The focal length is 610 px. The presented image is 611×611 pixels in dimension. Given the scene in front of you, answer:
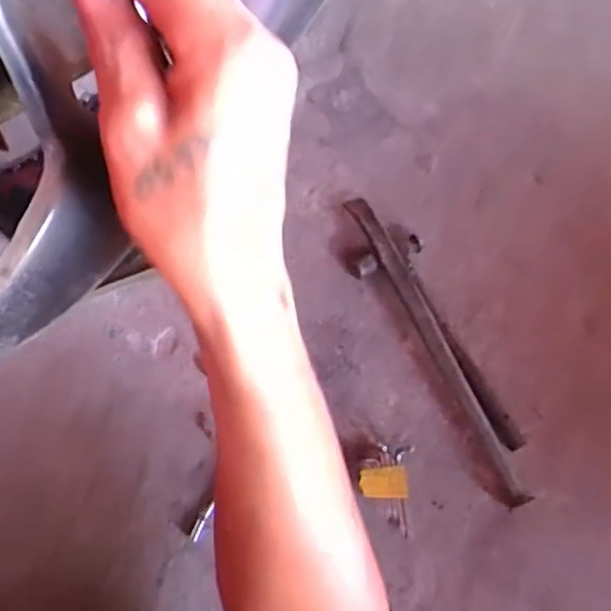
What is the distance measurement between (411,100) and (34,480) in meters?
0.896

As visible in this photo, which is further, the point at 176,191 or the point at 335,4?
the point at 335,4

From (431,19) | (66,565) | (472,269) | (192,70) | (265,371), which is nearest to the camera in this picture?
(192,70)

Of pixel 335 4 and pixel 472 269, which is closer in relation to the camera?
pixel 472 269

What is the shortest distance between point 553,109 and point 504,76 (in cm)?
11.6

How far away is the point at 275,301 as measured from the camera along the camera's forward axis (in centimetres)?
25.2

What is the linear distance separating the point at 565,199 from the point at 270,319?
882 millimetres

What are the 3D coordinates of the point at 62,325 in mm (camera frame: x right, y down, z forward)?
(-358, 30, 876)

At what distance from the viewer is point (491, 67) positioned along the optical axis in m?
1.144

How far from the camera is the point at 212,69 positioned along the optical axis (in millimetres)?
203

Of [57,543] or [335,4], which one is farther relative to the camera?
[335,4]

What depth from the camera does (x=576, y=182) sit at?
1.006m

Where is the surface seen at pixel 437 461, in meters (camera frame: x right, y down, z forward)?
(0.185, 0.221, 0.867)

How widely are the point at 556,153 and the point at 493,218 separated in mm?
184

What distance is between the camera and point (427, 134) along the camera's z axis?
109.6cm

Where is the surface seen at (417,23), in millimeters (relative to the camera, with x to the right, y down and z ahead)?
(212, -541, 1194)

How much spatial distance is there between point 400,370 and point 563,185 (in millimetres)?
414

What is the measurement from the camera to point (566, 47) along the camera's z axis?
106.6 cm

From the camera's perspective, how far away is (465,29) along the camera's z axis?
1.166m

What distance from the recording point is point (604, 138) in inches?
39.69

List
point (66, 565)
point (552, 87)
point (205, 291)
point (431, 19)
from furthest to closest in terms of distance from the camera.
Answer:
point (431, 19), point (552, 87), point (66, 565), point (205, 291)

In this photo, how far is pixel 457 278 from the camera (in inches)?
38.74

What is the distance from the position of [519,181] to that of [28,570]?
0.957 m
